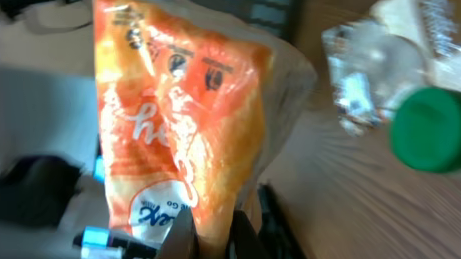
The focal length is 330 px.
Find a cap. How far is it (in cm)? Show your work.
Location: (437, 134)
Edge pixels: (430, 171), (445, 90)
Size in pixels = √((445 - 430)² + (171 - 90)²) = 82 px
Real size ≈ 5.9 cm
Depth = focal length × real size / size in pixels = 330 × 5.9 / 82 = 23.7 cm
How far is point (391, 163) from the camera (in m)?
0.370
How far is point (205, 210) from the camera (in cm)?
7.7
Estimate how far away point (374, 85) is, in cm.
38.1
